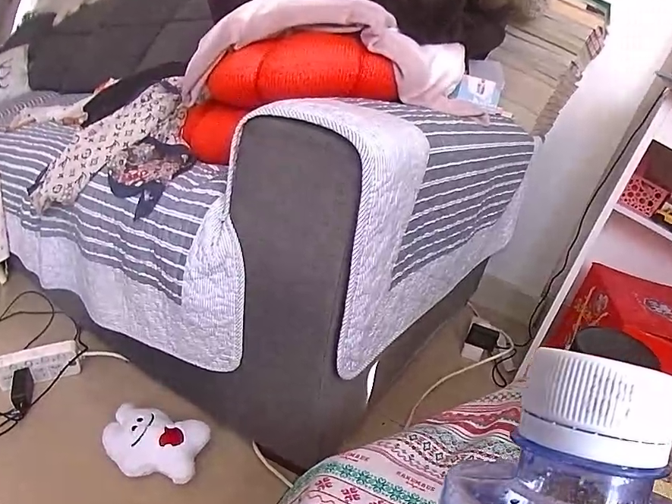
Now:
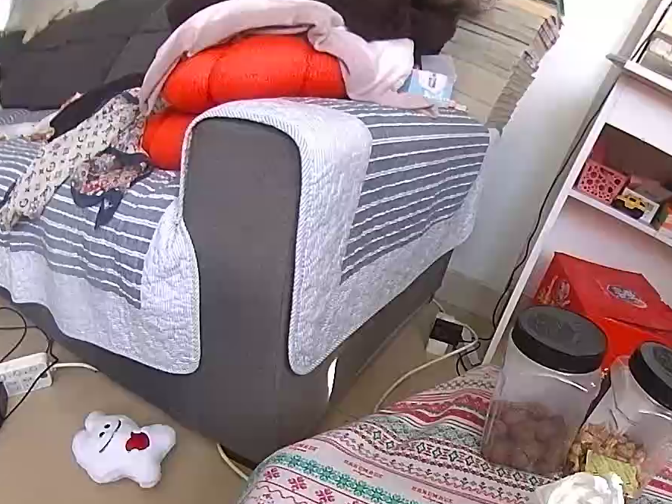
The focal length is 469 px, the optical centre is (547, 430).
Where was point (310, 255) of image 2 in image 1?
[366, 262]
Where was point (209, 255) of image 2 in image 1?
[257, 255]
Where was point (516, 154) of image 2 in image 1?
[558, 163]
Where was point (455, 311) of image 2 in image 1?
[490, 316]
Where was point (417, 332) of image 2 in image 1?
[453, 336]
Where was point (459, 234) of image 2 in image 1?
[499, 241]
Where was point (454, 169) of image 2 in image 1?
[500, 177]
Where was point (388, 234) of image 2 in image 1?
[436, 241]
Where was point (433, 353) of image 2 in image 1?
[469, 358]
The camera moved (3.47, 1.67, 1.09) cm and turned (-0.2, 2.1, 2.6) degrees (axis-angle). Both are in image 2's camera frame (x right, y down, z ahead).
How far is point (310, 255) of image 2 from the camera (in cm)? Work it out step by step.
Same point in image 1: (366, 262)
Lens distortion: too large to triangulate
Depth by eye ≈ 41.6 cm
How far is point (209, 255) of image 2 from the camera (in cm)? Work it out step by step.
Same point in image 1: (257, 255)
Lens distortion: too large to triangulate
Depth by eye ≈ 40.2 cm
